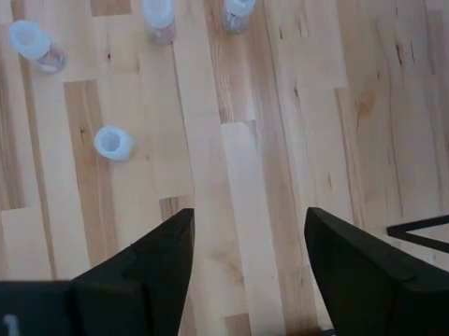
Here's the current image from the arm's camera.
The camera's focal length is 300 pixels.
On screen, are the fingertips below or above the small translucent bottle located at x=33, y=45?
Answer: Below
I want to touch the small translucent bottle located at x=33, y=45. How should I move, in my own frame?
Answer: Left 0.197 metres / up 0.068 metres / forward 0.224 metres
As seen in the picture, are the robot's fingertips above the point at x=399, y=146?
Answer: No
